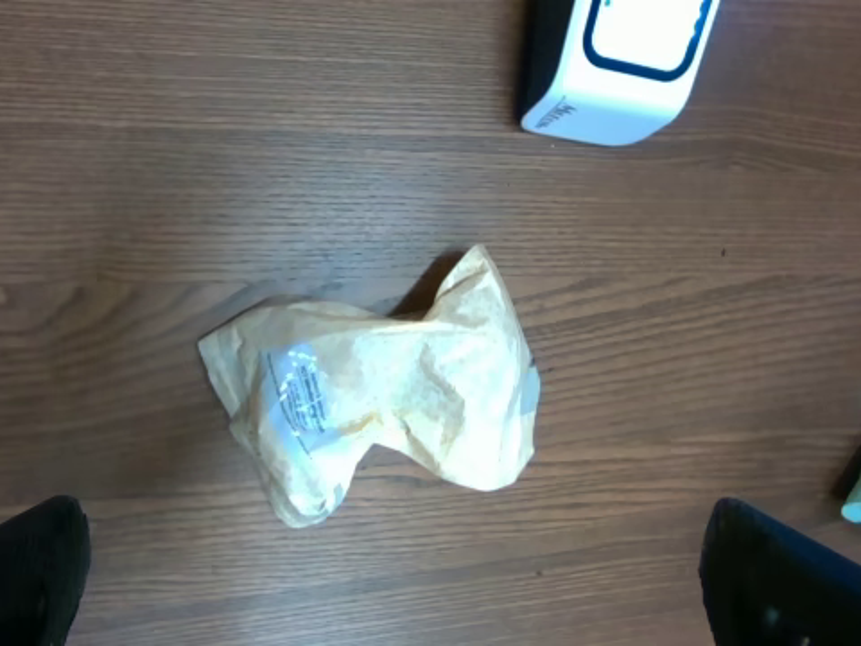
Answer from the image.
### Looking at the image, how far left or right of the fingertips is the white rounded plastic barcode scanner?
A: 130 millimeters to the left B: 130 millimeters to the right
B

### With 180 millimeters more along my pointing direction, would I still be short of the white rounded plastic barcode scanner?
A: Yes B: No
A

